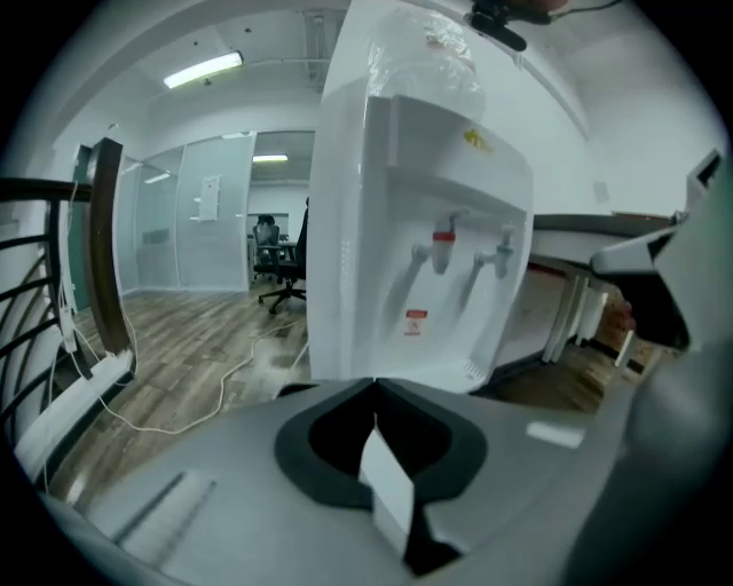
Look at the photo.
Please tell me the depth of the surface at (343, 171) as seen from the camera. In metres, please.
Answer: ~0.174 m
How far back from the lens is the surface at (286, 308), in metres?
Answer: ~1.648 m
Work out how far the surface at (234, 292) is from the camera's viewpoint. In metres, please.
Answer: ~2.019 m
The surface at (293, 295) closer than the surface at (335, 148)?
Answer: no
